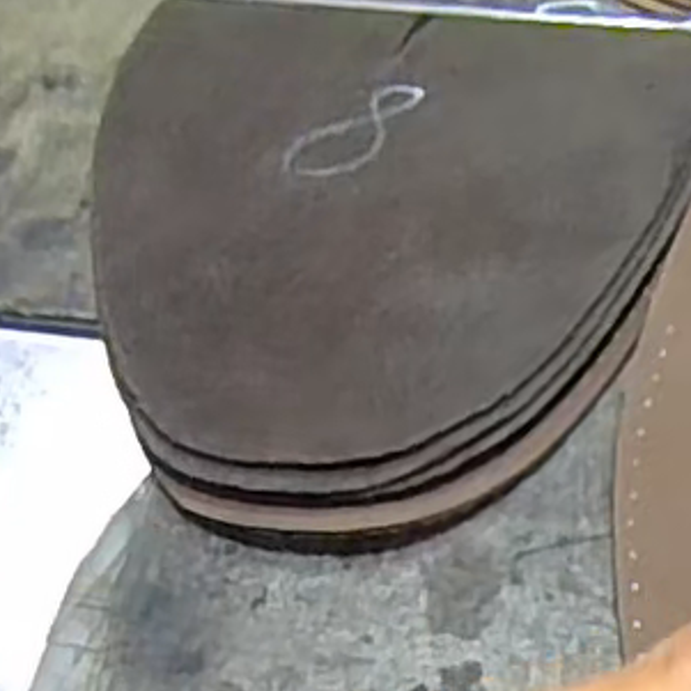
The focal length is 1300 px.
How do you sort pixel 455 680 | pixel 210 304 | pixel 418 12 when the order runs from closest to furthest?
pixel 455 680, pixel 210 304, pixel 418 12

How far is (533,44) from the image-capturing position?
1.230 feet

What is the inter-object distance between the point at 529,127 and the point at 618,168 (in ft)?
0.093

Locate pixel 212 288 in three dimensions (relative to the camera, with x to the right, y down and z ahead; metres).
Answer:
(-0.034, -0.015, 0.338)

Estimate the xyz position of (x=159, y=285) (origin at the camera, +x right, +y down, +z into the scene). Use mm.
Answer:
(-47, -15, 339)

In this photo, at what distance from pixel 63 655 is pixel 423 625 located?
82mm

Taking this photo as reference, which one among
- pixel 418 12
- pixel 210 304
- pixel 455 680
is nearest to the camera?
pixel 455 680

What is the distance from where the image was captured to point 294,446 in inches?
12.06

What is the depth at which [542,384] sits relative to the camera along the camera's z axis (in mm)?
316

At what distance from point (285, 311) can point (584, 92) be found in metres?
0.103

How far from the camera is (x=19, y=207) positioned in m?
0.510

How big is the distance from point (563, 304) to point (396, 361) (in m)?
0.044

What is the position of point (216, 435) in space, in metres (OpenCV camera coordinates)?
(-0.030, 0.021, 0.314)

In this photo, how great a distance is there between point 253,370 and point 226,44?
0.113 m

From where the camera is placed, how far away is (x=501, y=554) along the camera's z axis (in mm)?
306

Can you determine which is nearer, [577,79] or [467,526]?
[467,526]

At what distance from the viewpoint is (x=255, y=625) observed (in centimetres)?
30.3

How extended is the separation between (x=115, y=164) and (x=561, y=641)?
176 millimetres

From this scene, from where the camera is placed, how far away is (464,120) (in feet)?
1.167

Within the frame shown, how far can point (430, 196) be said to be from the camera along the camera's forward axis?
341 mm

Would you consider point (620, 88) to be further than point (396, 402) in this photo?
Yes

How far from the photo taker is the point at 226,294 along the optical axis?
1.100 ft

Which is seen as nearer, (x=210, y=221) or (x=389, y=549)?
(x=389, y=549)
